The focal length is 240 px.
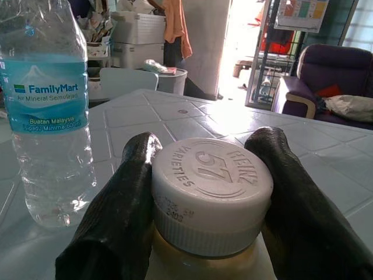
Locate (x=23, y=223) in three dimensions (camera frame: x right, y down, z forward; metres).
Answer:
(-0.152, 0.080, 0.216)

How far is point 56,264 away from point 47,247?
17.8 cm

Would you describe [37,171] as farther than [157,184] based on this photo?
Yes

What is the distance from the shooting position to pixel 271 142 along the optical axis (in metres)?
0.082

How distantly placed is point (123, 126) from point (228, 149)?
37.4 centimetres

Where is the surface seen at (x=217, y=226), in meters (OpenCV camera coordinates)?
(0.008, 0.023, 0.060)

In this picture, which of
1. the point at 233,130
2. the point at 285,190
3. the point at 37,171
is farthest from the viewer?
the point at 233,130

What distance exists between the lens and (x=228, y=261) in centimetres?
6.6

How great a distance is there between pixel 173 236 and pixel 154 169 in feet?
0.064

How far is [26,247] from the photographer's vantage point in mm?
195

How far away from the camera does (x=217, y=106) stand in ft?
1.987

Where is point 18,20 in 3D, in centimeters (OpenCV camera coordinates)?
(-10.7, -7.5, 14.9)

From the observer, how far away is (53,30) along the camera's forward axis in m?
0.155

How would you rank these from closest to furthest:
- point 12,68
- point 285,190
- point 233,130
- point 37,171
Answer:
point 285,190
point 12,68
point 37,171
point 233,130

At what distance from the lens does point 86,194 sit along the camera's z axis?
21.0 cm

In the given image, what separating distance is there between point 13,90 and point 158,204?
0.148 metres

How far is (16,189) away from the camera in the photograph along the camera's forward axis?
256 millimetres

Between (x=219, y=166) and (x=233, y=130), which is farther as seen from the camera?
(x=233, y=130)

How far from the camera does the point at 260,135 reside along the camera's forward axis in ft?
0.292

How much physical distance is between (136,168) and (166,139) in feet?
1.098

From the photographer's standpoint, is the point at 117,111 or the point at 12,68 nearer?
the point at 12,68

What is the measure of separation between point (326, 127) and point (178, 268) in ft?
1.862

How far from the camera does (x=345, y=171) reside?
14.25 inches
